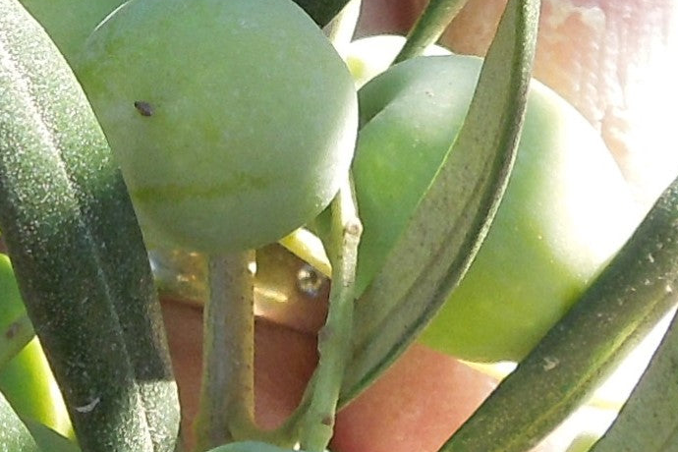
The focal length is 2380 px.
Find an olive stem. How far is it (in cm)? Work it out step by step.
Pixel: (331, 328)
Edge pixels: (315, 448), (347, 177)
Size in pixels = sqrt((347 - 315)^2 + (448 - 177)^2) = 273 px
Real size ≈ 1.8 cm
Depth = focal length * real size / size in pixels = 2380 * 1.8 / 273 = 15.7 cm
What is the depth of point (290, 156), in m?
0.145
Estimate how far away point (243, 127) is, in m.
0.143
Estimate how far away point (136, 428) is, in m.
0.153
